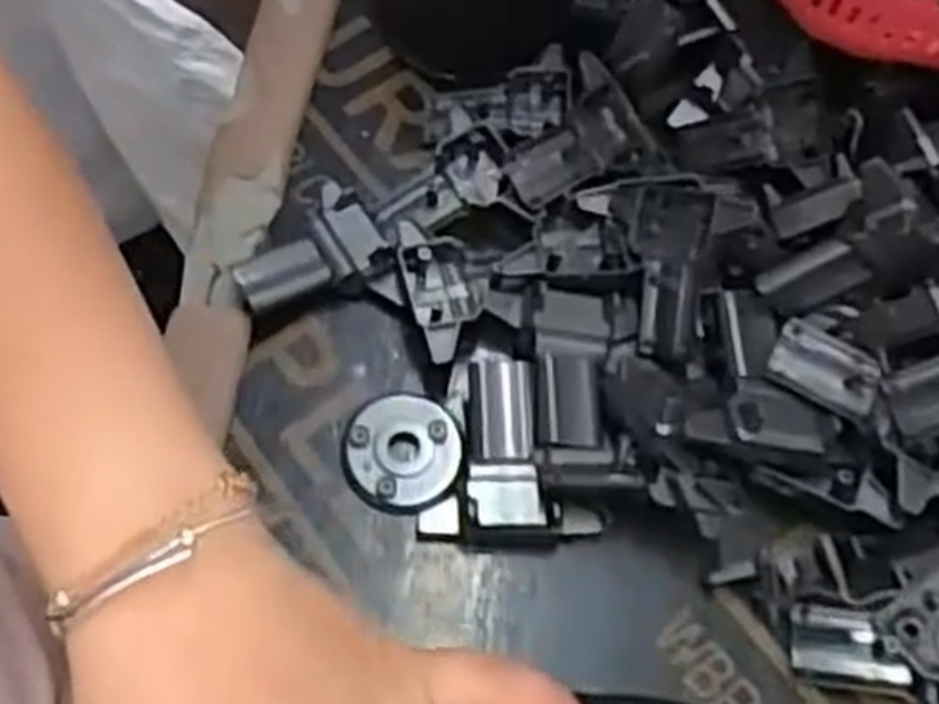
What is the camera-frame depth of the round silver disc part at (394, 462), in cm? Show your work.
Opposite edges: (340, 451), (464, 451)
True span across the view: about 4.3 cm
Span in pixels = 464 - 340 = 124 px
Focal length: about 1180 px
Distance = focal length * true span / span in pixels = 1180 * 4.3 / 124 = 40.9 cm
